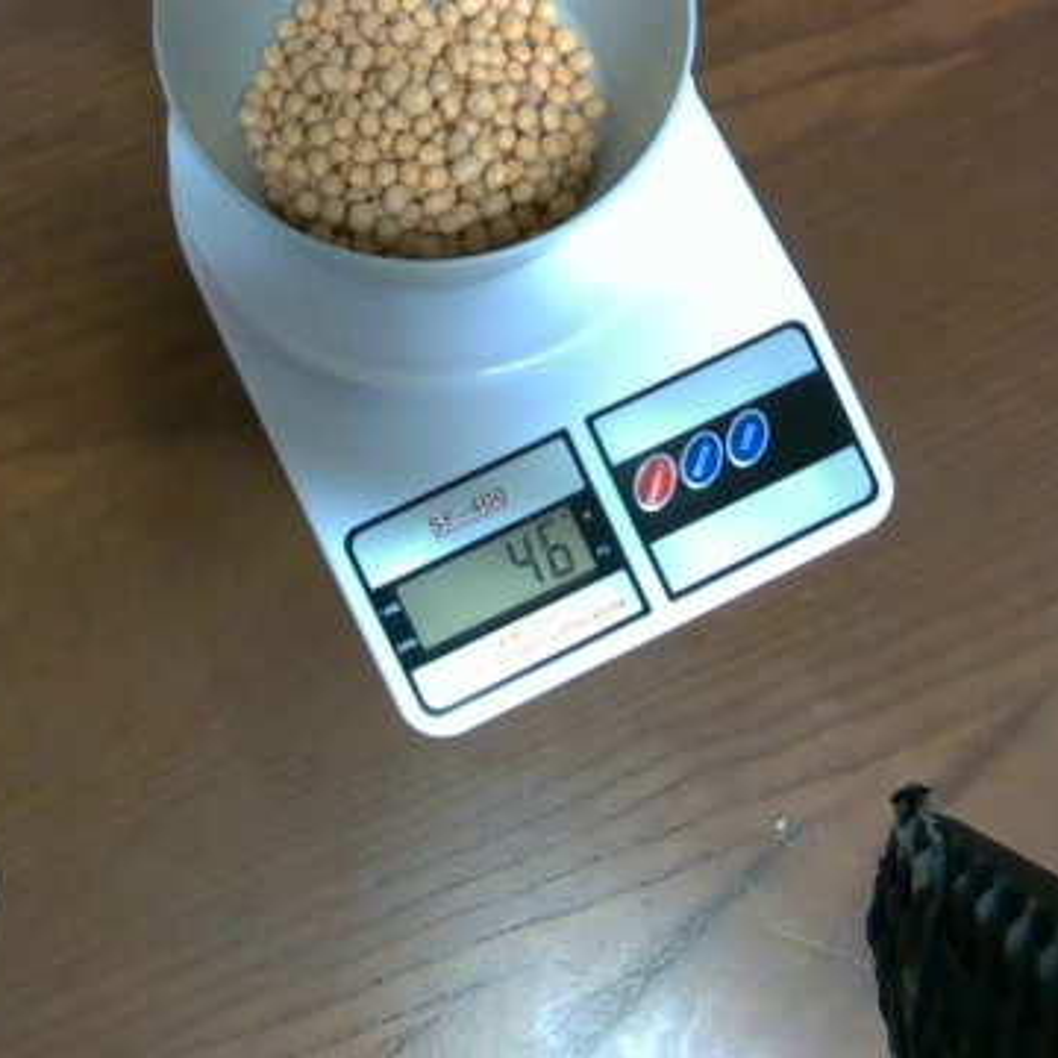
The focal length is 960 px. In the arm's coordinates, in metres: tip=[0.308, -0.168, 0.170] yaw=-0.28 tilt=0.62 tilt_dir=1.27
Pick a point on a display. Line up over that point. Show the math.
Display: pixel (504, 556)
Where the gripper would land: (425, 750)
Error right in the picture ≈ 0.020 m
Error up in the picture ≈ 0.053 m
Picture right, in the arm's axes = (cos(yaw), sin(yaw)) = (cos(-0.28), sin(-0.28)) = (0.961, -0.276)
Picture up, in the arm's axes = (-sin(yaw), cos(yaw)) = (0.276, 0.961)
Move = error right × picture right + error up × picture up = 0.020 × (0.961, -0.276) + 0.053 × (0.276, 0.961) = (0.034, 0.045) m
Target = tip + move = (0.308, -0.168) + (0.034, 0.045) = (0.342, -0.123) m
Distance to move = √(0.034² + 0.045²) = 0.056 m
Lined up before the move (within 0.02 m)? 0.056 ≥ 0.02, so no
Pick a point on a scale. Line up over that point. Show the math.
Scale: pixel (342, 442)
Where the gripper would land: (425, 750)
Error right in the picture ≈ -0.024 m
Error up in the picture ≈ 0.083 m
Picture right, in the arm's axes = (cos(yaw), sin(yaw)) = (cos(-0.28), sin(-0.28)) = (0.961, -0.276)
Picture up, in the arm's axes = (-sin(yaw), cos(yaw)) = (0.276, 0.961)
Move = error right × picture right + error up × picture up = -0.024 × (0.961, -0.276) + 0.083 × (0.276, 0.961) = (0.000, 0.086) m
Target = tip + move = (0.308, -0.168) + (0.000, 0.086) = (0.308, -0.082) m
Distance to move = √(0.000² + 0.086²) = 0.086 m
Lined up before the move (within 0.02 m)? 0.086 ≥ 0.02, so no
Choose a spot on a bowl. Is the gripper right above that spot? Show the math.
Bowl: pixel (424, 133)
Where the gripper would land: (425, 750)
Error right in the picture ≈ -0.002 m
Error up in the picture ≈ 0.155 m
Picture right, in the arm's axes = (cos(yaw), sin(yaw)) = (cos(-0.28), sin(-0.28)) = (0.961, -0.276)
Picture up, in the arm's axes = (-sin(yaw), cos(yaw)) = (0.276, 0.961)
Move = error right × picture right + error up × picture up = -0.002 × (0.961, -0.276) + 0.155 × (0.276, 0.961) = (0.041, 0.150) m
Target = tip + move = (0.308, -0.168) + (0.041, 0.150) = (0.349, -0.018) m
Distance to move = √(0.041² + 0.150²) = 0.156 m
Lined up (within 0.02 m)? 0.156 ≥ 0.02, so no
